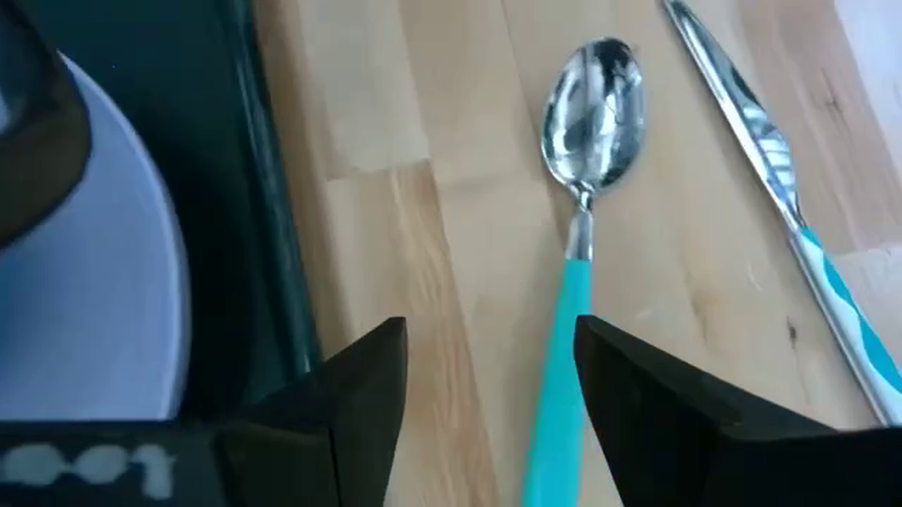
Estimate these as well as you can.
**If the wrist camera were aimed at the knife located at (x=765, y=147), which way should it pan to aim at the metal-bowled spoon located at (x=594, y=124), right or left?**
left

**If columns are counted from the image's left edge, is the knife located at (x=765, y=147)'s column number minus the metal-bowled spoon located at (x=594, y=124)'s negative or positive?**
positive

